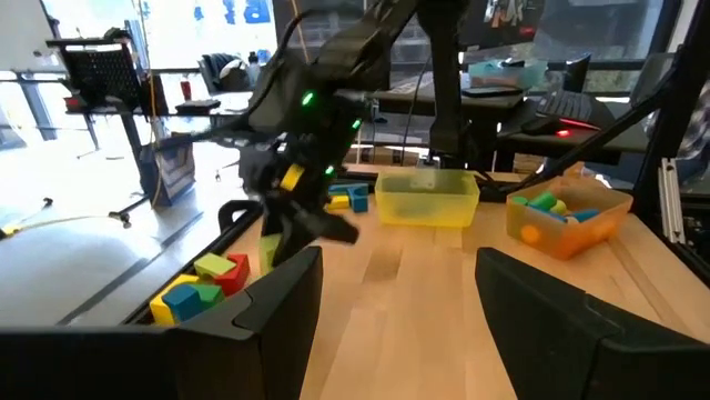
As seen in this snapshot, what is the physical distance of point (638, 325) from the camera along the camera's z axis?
0.200ft

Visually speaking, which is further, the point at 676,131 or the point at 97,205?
the point at 97,205

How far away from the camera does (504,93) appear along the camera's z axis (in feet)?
3.331

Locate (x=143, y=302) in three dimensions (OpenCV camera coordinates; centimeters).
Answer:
(-27.8, 12.8, 46.1)

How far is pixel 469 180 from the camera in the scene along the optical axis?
26.82 inches

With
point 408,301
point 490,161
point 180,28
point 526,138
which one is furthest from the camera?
point 180,28

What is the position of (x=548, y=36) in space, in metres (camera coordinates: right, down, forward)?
(1.574, -1.384, 2.943)

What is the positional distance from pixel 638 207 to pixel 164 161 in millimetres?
2939

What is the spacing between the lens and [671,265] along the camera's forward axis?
52.8 centimetres

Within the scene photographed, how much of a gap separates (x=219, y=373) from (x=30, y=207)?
12.463 ft

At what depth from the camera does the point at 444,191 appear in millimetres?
720

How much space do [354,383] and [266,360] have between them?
1.120ft

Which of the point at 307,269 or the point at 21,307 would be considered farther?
the point at 21,307

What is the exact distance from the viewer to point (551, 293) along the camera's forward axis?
73mm

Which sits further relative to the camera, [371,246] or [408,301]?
[371,246]

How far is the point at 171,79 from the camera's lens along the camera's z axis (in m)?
3.585

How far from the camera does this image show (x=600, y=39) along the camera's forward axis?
2.857 metres

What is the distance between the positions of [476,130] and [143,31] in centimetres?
357.7

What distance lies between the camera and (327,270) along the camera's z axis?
544 millimetres

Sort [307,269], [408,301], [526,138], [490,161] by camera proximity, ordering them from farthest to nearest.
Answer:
[490,161] > [526,138] > [408,301] > [307,269]

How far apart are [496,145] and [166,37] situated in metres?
3.632

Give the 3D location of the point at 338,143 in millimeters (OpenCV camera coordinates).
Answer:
(-21, -65, 394)

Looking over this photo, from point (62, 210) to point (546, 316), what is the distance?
140.52 inches
